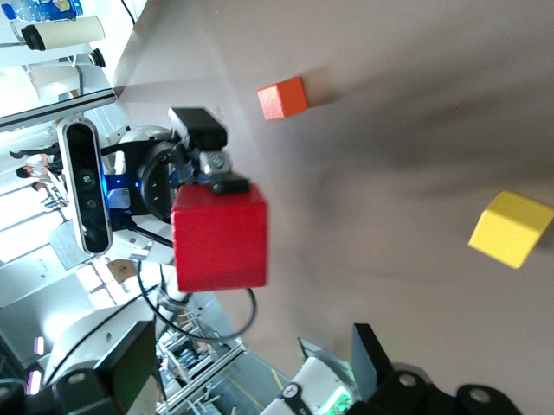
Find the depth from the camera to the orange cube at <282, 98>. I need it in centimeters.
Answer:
48.4 centimeters
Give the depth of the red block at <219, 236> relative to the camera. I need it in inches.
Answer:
8.8 inches
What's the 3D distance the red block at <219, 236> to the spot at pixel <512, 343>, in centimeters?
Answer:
42.5 centimeters
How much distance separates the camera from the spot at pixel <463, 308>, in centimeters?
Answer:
45.9 centimeters
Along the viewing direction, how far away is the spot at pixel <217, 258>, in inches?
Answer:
9.0 inches
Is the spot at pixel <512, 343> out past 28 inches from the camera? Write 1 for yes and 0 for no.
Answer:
0
